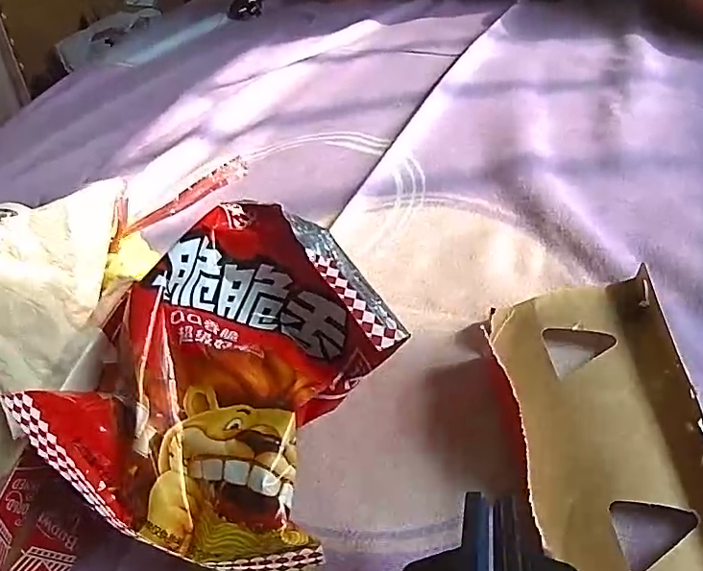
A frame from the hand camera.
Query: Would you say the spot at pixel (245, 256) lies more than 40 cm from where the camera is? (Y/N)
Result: N.
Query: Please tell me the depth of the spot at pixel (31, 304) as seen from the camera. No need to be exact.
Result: Approximately 18 cm.
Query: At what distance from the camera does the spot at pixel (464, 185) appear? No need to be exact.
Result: Approximately 26 cm.
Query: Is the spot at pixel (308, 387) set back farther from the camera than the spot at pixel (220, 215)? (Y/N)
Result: N.
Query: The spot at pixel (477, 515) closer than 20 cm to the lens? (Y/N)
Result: Y.
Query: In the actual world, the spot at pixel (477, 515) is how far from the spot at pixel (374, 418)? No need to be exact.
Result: Approximately 8 cm.
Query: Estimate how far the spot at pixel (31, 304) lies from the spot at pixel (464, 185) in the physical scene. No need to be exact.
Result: Approximately 19 cm.
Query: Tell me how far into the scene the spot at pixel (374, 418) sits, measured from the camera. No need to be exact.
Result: Approximately 18 cm.
